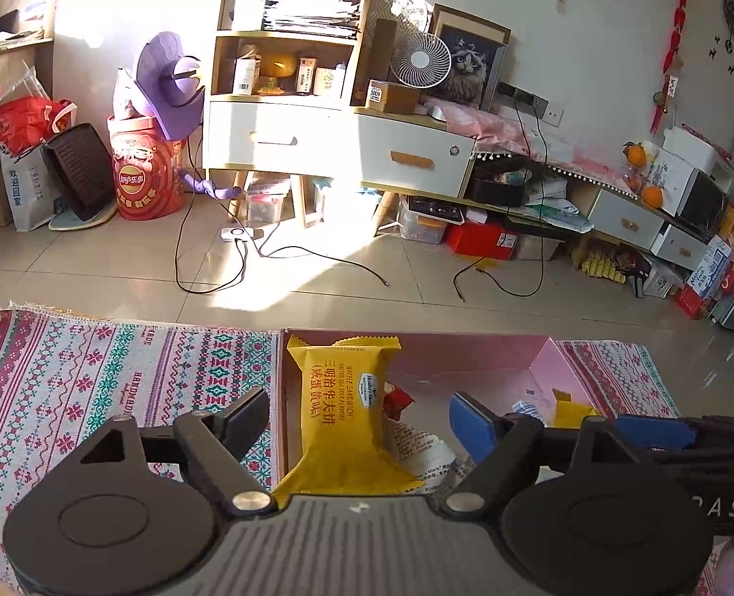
How much more depth does pixel <448, 327> have than pixel <474, 435>? No need to be exact.
784 millimetres
does pixel <121, 368> exceed 400 millimetres in distance from the camera
Write 1 for yes and 0 for no.
0
the depth at pixel <487, 150>? No need to be exact.
983 millimetres
does pixel <608, 352> sit further than 700 millimetres away from the lens
Write 1 for yes and 0 for no.
0
Say which is more distant from the camera: pixel <377, 234> or pixel <280, 318>.
Pixel <377, 234>
dist pixel <608, 352> to pixel <487, 150>? No need to be exact.
780 millimetres
